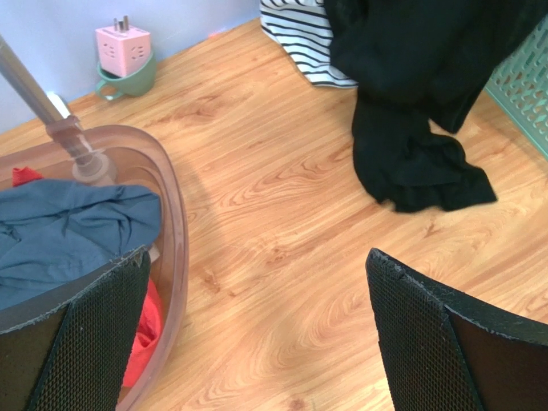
- Camera distance of the surface at (182, 182)?
- 21.0 inches.
- Camera distance of the surface at (221, 35)?
- 26.7 inches.
- When you look at this photo, can you tell me which of the two, the surface at (228, 306) or the surface at (157, 97), is positioned farther away from the camera that took it?
- The surface at (157, 97).
